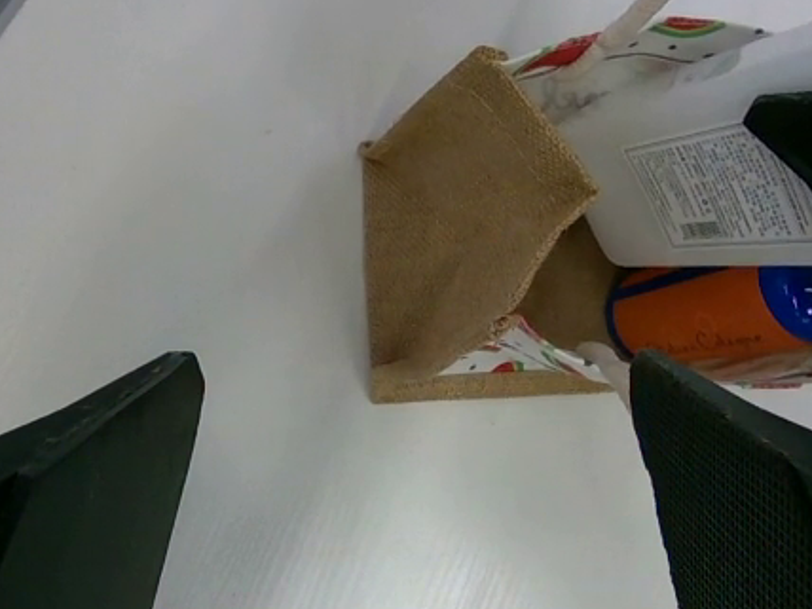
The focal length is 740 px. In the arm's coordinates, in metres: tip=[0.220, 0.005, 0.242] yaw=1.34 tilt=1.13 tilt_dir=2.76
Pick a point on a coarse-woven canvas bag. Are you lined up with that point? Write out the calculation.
Coarse-woven canvas bag: pixel (454, 219)
Where the gripper would land if lowered straight down: (273, 418)
Offset right in the picture ≈ 0.073 m
Offset up in the picture ≈ 0.091 m
Picture right, in the arm's axes = (cos(yaw), sin(yaw)) = (cos(1.34), sin(1.34)) = (0.229, 0.973)
Picture up, in the arm's axes = (-sin(yaw), cos(yaw)) = (-0.973, 0.229)
Move = offset right × picture right + offset up × picture up = 0.073 × (0.229, 0.973) + 0.091 × (-0.973, 0.229) = (-0.072, 0.092) m
New position = tip + move = (0.220, 0.005) + (-0.072, 0.092) = (0.148, 0.097) m
Length of the move = √((-0.072)² + 0.092²) = 0.117 m
Lined up (within 0.02 m)? 0.117 ≥ 0.02, so no
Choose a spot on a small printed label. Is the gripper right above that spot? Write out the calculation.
Small printed label: pixel (714, 192)
Where the gripper would land if lowered straight down: (273, 418)
Offset right in the picture ≈ 0.141 m
Offset up in the picture ≈ 0.078 m
Picture right, in the arm's axes = (cos(yaw), sin(yaw)) = (cos(1.34), sin(1.34)) = (0.229, 0.973)
Picture up, in the arm's axes = (-sin(yaw), cos(yaw)) = (-0.973, 0.229)
Move = offset right × picture right + offset up × picture up = 0.141 × (0.229, 0.973) + 0.078 × (-0.973, 0.229) = (-0.044, 0.155) m
New position = tip + move = (0.220, 0.005) + (-0.044, 0.155) = (0.176, 0.160) m
Length of the move = √((-0.044)² + 0.155²) = 0.161 m
Lined up (within 0.02 m)? 0.161 ≥ 0.02, so no
